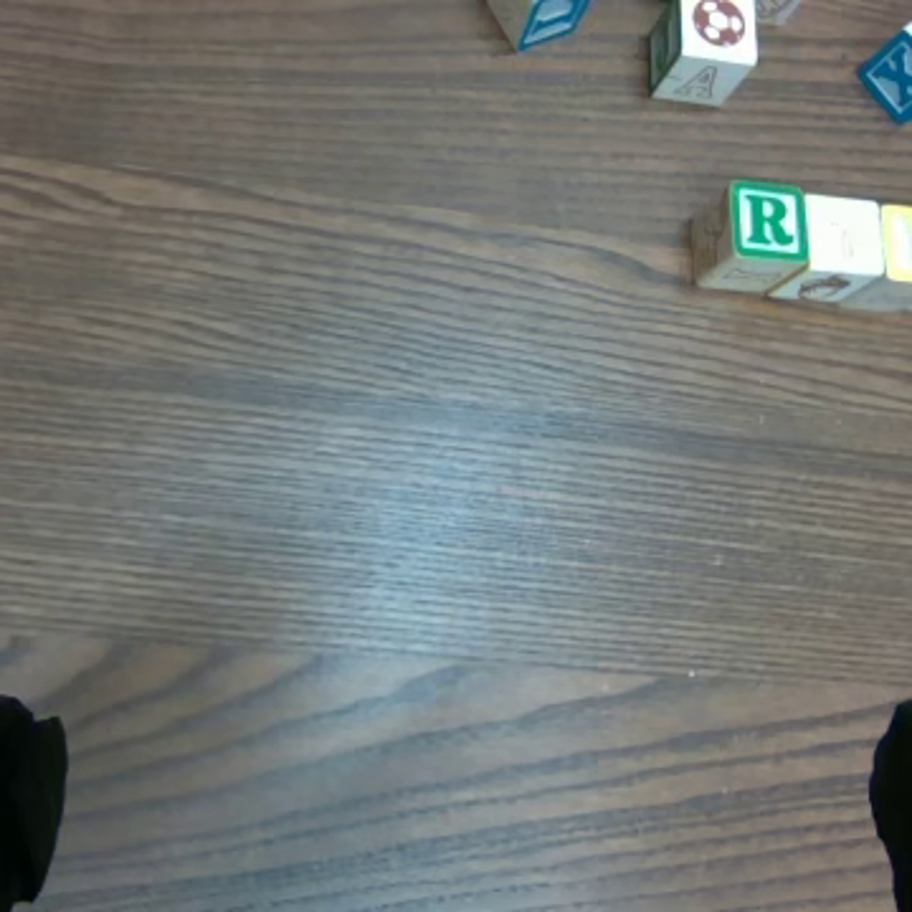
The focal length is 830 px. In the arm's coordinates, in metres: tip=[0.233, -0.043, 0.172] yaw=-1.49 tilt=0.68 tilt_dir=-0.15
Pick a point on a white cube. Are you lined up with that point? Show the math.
White cube: at (703, 39)
Spot straight below the gripper: (334, 668)
Gap right in the image: about 0.127 m
Gap up in the image: about 0.230 m
Image right, in the arm's axes = (cos(yaw), sin(yaw)) = (cos(-1.49), sin(-1.49)) = (0.081, -0.997)
Image up, in the arm's axes = (-sin(yaw), cos(yaw)) = (0.997, 0.081)
Move = gap right * image right + gap up * image up = 0.127 * (0.081, -0.997) + 0.230 * (0.997, 0.081) = (0.240, -0.108) m
New position = tip + move = (0.233, -0.043) + (0.240, -0.108) = (0.473, -0.151) m
Distance to move = sqrt(0.240^2 + (-0.108)^2) = 0.263 m
Lined up (within 0.02 m)? 0.263 >= 0.02, so no
